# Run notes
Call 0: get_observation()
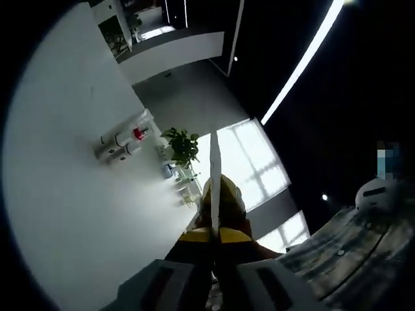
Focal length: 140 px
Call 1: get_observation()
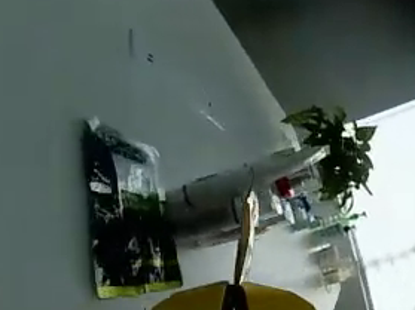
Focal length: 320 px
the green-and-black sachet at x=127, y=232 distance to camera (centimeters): 27
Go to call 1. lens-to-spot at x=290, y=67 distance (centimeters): 270
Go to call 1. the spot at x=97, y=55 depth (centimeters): 32
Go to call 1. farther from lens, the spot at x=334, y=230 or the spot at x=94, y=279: spot at x=334, y=230
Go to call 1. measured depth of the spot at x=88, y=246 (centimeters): 22
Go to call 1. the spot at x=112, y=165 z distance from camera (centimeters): 28
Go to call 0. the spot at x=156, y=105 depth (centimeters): 267
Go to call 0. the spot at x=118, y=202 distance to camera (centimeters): 29
